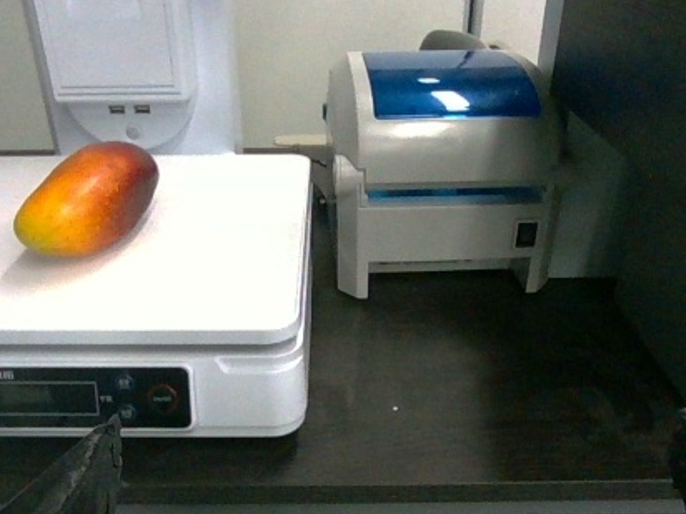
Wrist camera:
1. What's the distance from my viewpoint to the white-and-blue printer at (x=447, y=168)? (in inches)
Roughly 19.9 in from the viewpoint.
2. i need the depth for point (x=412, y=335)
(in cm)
It's roughly 51.3 cm from the lens.
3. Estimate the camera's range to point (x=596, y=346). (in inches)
Roughly 19.6 in.
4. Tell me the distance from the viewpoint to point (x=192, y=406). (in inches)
Close to 14.4 in.
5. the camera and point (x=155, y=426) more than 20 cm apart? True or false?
True
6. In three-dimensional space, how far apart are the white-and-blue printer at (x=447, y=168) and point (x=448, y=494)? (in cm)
roughly 23.7 cm
